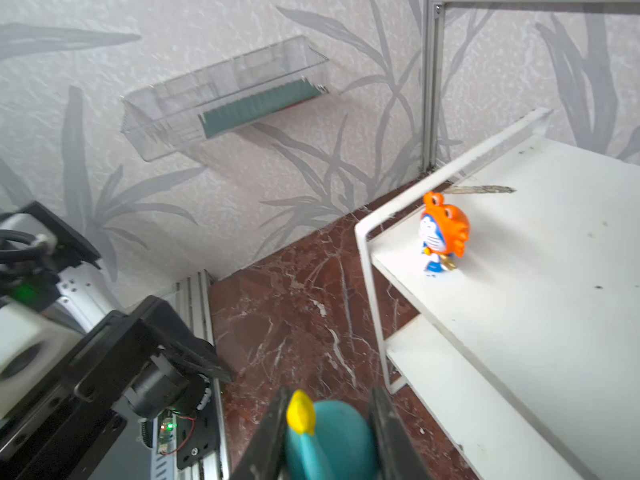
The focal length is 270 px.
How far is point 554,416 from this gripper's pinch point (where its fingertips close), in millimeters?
109

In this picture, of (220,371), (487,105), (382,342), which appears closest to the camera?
(220,371)

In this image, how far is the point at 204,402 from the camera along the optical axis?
0.50m

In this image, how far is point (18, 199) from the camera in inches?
20.30

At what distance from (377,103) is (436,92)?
0.16 metres

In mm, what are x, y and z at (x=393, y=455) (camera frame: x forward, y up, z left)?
(63, -47, -17)

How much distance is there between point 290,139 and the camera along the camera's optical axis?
650mm

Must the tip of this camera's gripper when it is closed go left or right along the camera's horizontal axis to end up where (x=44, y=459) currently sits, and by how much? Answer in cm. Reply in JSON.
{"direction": "left", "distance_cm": 17.2}

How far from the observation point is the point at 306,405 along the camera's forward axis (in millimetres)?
80

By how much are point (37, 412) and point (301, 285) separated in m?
0.48

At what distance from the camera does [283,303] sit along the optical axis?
0.61m

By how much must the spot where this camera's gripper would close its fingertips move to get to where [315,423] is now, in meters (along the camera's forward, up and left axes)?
(-0.013, -0.001, 0.003)

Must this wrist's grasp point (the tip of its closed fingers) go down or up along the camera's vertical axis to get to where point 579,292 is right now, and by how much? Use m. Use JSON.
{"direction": "up", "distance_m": 0.024}

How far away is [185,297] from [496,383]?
0.72 metres

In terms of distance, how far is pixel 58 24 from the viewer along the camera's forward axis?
416mm

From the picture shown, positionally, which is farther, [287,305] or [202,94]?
[287,305]

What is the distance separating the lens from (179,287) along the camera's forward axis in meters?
0.73

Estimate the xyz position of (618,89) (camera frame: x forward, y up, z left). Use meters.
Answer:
(0.386, 0.206, -0.436)

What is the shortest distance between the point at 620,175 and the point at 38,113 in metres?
0.76

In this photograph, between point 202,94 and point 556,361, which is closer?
point 556,361

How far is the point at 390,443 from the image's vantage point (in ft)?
0.22

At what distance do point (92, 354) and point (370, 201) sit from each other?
757mm

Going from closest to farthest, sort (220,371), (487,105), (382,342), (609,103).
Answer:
1. (220,371)
2. (382,342)
3. (609,103)
4. (487,105)

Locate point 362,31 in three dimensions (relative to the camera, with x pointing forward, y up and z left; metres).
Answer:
(0.576, 0.417, -0.091)

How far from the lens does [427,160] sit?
0.82m

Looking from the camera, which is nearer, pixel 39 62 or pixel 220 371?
pixel 220 371

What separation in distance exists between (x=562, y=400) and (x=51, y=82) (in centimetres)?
70.3
